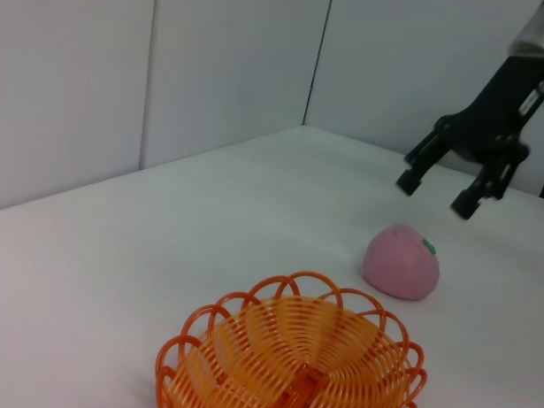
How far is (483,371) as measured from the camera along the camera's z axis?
14.31 inches

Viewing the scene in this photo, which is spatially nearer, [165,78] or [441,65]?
[165,78]

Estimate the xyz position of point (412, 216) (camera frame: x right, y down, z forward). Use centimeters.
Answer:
(15.5, 1.4, 59.7)

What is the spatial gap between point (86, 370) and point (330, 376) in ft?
0.450

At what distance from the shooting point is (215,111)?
25.59 inches

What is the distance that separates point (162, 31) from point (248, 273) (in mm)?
262

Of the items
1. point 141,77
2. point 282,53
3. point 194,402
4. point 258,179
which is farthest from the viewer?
point 282,53

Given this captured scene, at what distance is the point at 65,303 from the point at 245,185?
0.277m

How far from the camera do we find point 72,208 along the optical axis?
18.33 inches

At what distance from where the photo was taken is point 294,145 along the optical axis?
0.765m

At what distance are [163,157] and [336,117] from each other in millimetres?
351

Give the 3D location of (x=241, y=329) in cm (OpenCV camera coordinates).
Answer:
(-1.7, 7.2, 31.0)

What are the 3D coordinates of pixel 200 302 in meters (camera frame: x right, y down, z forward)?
(-0.050, 0.068, 0.374)

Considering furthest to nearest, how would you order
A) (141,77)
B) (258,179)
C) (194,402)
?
(258,179)
(141,77)
(194,402)

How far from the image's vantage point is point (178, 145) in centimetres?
61.4

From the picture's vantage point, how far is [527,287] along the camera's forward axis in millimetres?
492

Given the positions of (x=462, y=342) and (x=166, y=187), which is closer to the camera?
(x=462, y=342)

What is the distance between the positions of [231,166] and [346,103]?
28.8 centimetres

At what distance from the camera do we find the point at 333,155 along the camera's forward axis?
75.4 centimetres

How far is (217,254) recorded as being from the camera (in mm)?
440

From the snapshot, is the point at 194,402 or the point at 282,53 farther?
the point at 282,53

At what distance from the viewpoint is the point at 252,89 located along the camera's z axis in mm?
703

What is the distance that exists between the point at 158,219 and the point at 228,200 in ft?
0.289
